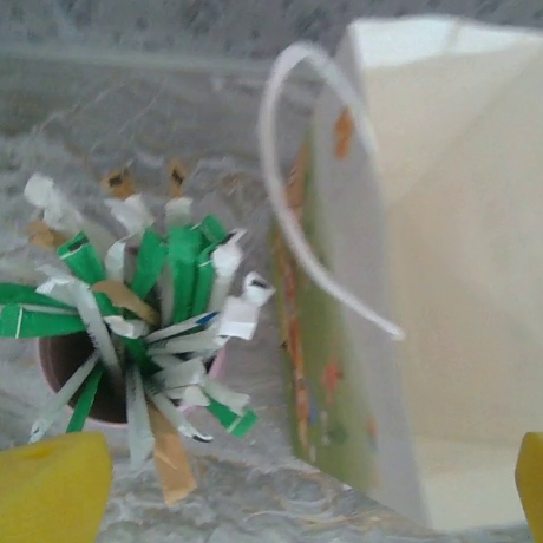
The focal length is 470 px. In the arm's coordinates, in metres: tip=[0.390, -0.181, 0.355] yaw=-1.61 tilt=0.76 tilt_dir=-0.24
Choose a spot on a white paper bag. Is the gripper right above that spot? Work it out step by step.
White paper bag: pixel (478, 270)
Where the gripper would land: (242, 432)
Gap right in the picture ≈ 0.137 m
Gap up in the picture ≈ 0.100 m
Picture right, in the arm's axes = (cos(yaw), sin(yaw)) = (cos(-1.61), sin(-1.61)) = (-0.039, -0.999)
Picture up, in the arm's axes = (-sin(yaw), cos(yaw)) = (0.999, -0.039)
Move = gap right × picture right + gap up × picture up = 0.137 × (-0.039, -0.999) + 0.100 × (0.999, -0.039) = (0.095, -0.141) m
New position = tip + move = (0.390, -0.181) + (0.095, -0.141) = (0.485, -0.322) m
Length of the move = √(0.095² + (-0.141)²) = 0.170 m
Lined up (within 0.02 m)? 0.170 ≥ 0.02, so no
